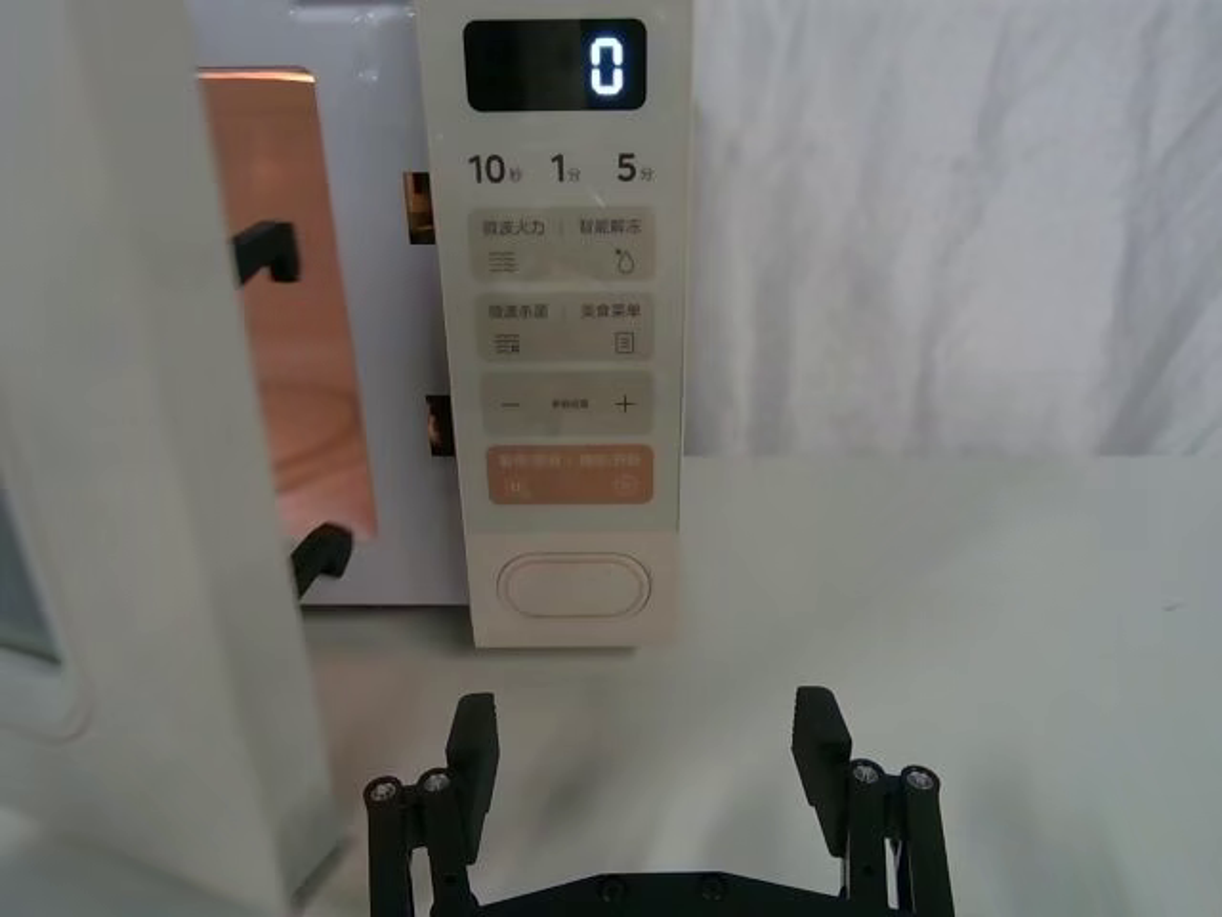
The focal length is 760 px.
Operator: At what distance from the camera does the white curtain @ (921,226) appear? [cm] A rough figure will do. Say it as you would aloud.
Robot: Fifty-two centimetres
